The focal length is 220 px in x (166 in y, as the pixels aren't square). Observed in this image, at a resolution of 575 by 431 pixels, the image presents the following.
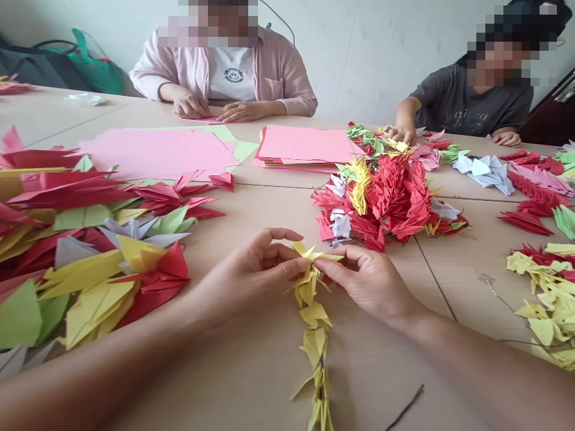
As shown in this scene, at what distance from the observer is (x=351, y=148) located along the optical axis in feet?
1.682

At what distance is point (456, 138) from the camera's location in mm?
715

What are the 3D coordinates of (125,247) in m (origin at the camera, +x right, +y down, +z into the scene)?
(-0.166, 0.044, 0.272)

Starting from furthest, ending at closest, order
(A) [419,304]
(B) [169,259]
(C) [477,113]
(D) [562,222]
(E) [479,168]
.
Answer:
(C) [477,113], (E) [479,168], (D) [562,222], (B) [169,259], (A) [419,304]

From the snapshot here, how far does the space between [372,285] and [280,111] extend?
74.2cm

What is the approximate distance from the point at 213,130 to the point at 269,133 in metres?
0.161

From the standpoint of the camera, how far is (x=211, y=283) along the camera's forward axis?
20.9 cm

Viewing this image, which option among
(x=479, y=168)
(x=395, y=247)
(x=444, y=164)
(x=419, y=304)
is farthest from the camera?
(x=444, y=164)

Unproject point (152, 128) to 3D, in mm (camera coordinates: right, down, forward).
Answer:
(-327, -287, 598)

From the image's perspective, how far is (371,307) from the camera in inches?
7.82

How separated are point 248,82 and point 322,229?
2.352 ft

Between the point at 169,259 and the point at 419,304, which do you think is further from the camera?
the point at 169,259

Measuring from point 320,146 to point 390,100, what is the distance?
1548mm

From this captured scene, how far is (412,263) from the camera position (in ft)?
0.987

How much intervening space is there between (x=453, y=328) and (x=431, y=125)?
108.0cm

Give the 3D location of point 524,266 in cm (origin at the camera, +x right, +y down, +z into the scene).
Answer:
(33.4, 9.8, 25.8)

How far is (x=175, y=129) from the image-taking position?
60.0 centimetres

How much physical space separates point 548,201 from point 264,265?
661 millimetres

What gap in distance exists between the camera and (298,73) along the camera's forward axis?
0.709 meters

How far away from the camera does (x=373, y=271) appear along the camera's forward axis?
0.211m

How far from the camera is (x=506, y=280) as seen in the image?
0.902 feet

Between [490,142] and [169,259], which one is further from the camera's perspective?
[490,142]

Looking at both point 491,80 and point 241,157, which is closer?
point 241,157
